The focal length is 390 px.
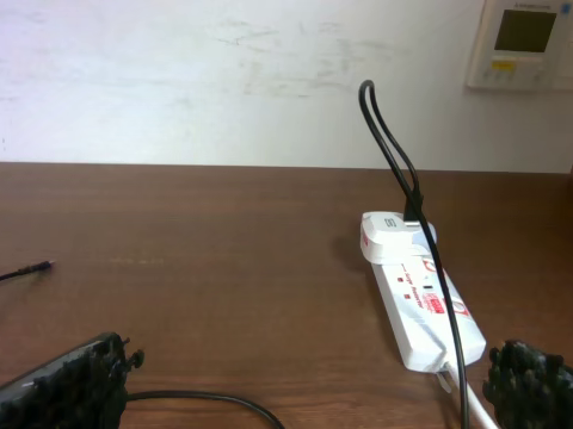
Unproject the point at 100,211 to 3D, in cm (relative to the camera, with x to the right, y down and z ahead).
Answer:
(-22.5, -0.4, 48.8)

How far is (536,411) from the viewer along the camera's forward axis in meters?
0.076

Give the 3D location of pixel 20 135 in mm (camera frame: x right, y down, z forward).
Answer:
(-384, -115, 586)

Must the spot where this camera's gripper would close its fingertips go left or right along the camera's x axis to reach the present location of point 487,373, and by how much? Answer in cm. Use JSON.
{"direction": "right", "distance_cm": 14.8}

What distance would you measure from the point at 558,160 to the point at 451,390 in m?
0.556

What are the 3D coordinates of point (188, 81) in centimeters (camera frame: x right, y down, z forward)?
(-13.7, -18.8, 55.5)

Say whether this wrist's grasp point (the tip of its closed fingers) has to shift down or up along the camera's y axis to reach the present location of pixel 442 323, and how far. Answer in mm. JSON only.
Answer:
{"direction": "down", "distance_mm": 52}

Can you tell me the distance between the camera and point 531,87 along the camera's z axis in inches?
22.39

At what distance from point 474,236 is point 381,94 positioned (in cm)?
25.2

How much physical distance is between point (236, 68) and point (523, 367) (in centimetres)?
53.9

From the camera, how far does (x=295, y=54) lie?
0.540 metres

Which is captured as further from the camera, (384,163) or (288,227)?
(384,163)

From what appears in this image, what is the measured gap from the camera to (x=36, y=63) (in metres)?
0.538

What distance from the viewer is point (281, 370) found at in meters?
0.291

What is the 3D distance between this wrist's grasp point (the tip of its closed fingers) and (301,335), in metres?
0.235

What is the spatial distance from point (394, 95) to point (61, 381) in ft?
1.903

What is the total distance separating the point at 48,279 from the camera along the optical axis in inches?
14.78

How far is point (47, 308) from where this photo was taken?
343 mm

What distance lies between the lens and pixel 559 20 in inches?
20.45

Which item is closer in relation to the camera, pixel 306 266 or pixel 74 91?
pixel 306 266

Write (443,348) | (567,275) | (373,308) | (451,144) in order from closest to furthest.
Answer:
1. (443,348)
2. (373,308)
3. (567,275)
4. (451,144)

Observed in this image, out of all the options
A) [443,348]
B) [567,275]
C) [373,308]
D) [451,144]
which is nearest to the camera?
[443,348]

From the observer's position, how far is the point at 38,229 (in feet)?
1.477

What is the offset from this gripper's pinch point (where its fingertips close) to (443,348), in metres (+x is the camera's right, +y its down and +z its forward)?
(0.111, 0.066, 0.186)

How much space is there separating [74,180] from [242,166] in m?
0.237

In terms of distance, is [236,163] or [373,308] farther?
[236,163]

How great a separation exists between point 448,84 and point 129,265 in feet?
1.647
